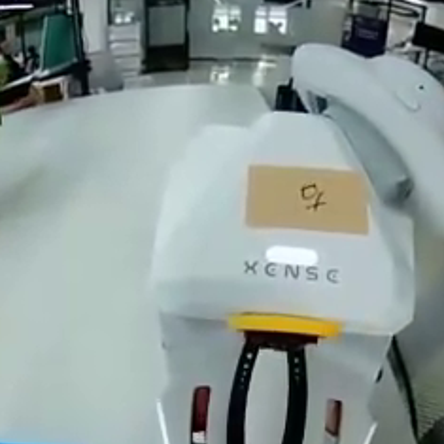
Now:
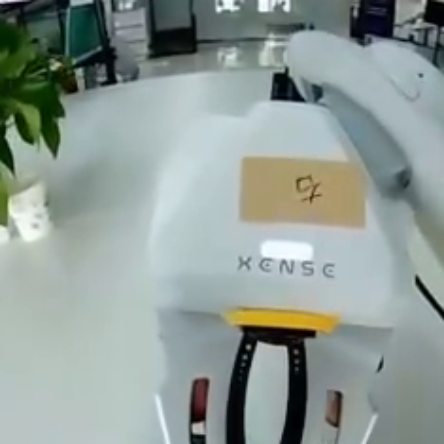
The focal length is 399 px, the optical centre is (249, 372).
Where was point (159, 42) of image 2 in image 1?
[153, 58]
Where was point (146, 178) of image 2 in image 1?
[76, 186]
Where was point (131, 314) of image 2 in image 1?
[17, 314]
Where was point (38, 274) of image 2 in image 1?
out of view
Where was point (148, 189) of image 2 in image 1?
[73, 196]
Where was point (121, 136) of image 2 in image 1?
[71, 146]
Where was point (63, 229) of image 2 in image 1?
out of view
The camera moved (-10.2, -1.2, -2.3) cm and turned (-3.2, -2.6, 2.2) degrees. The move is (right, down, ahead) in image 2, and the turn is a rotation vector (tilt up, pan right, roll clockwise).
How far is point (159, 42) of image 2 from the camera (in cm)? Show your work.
In image 1: (153, 58)
Lens distortion: too large to triangulate
Depth by eye ~ 383.1 cm
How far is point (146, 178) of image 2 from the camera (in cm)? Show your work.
In image 1: (76, 186)
Lens distortion: too large to triangulate
Depth by eye ~ 56.8 cm
